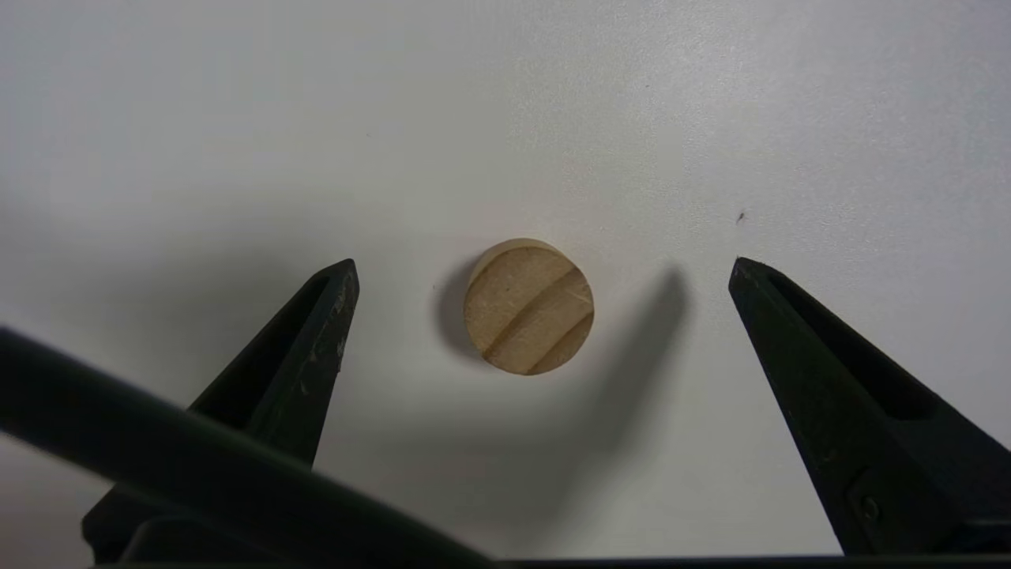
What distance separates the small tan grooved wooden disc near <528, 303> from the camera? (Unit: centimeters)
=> Approximately 12.2 centimeters.
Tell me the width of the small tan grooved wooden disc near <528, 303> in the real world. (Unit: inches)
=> Approximately 1.2 inches.
